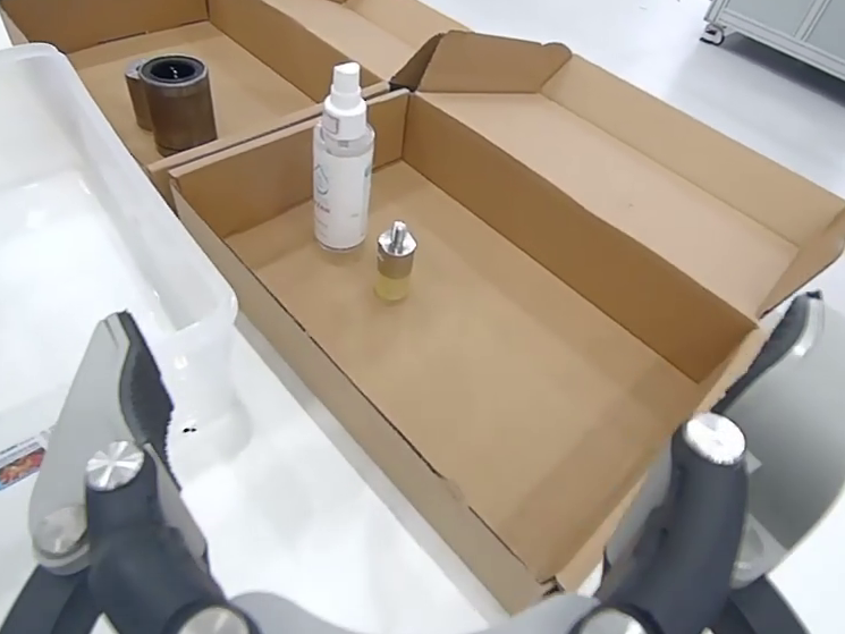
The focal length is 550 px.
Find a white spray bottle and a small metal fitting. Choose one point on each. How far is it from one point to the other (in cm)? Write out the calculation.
White spray bottle: pixel (340, 166), depth ≈ 35.3 cm
Small metal fitting: pixel (395, 262), depth ≈ 35.9 cm
Gap in the image plane ≈ 7.1 cm
Depth gap = 35.9 - 35.3 = 0.6 cm
Distance = sqrt(gap in the image plane^2 + depth gap^2) = sqrt(7.1^2 + 0.6^2) = 7.1 cm
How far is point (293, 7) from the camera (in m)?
0.565
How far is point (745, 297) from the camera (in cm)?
36.0
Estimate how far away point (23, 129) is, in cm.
39.4
